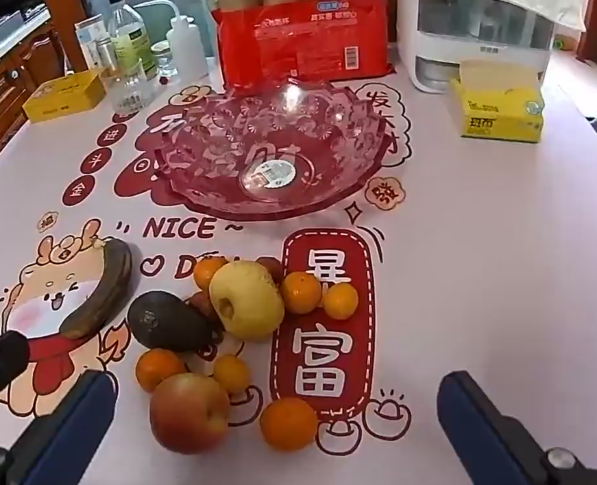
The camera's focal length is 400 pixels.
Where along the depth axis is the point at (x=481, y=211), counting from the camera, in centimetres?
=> Somewhere near 44.5 cm.
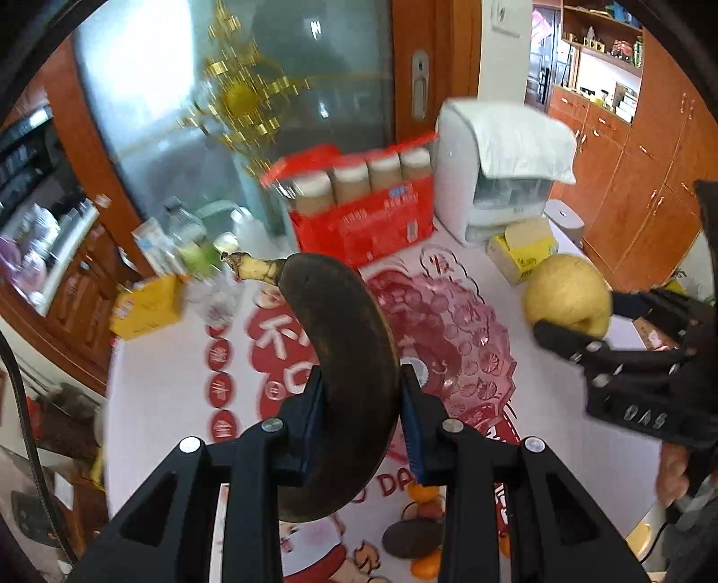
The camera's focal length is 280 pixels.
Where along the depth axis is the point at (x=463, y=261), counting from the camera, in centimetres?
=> Somewhere near 52.3 cm.
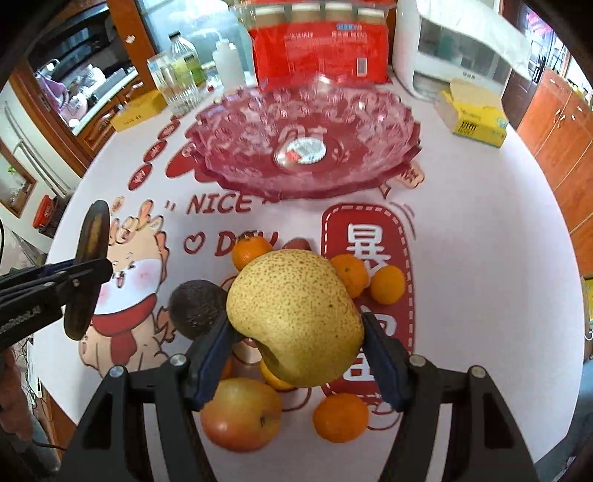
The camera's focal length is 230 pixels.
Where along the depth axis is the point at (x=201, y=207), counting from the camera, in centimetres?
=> Somewhere near 27.4 cm.
